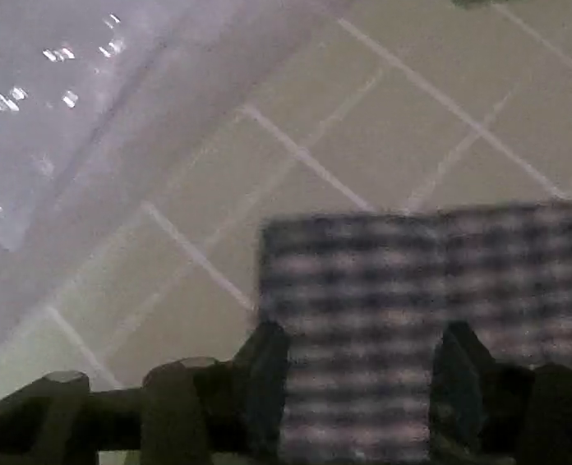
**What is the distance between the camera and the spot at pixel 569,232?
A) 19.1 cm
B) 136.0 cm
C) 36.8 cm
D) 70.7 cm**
A

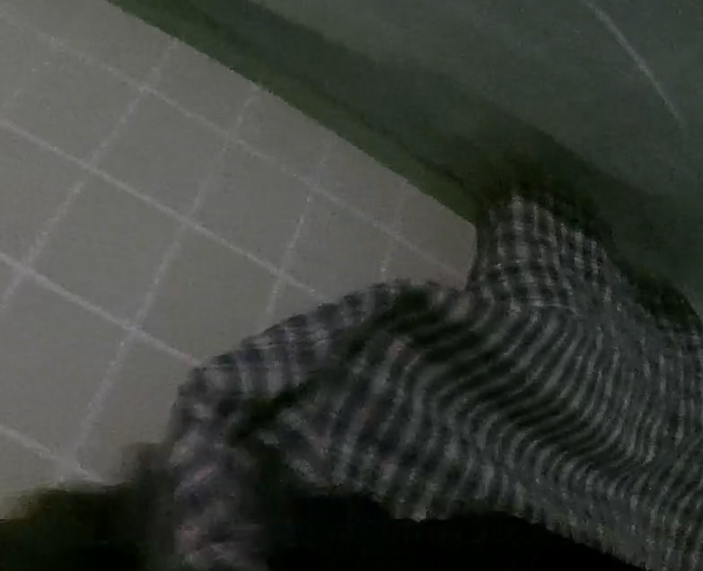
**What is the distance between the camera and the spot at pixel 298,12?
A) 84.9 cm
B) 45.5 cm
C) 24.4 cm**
C

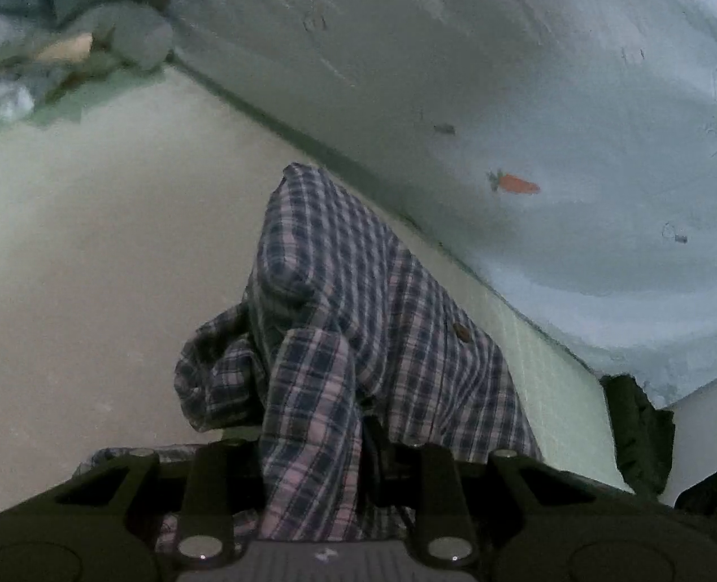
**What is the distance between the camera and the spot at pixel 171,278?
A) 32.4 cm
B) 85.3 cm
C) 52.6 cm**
A

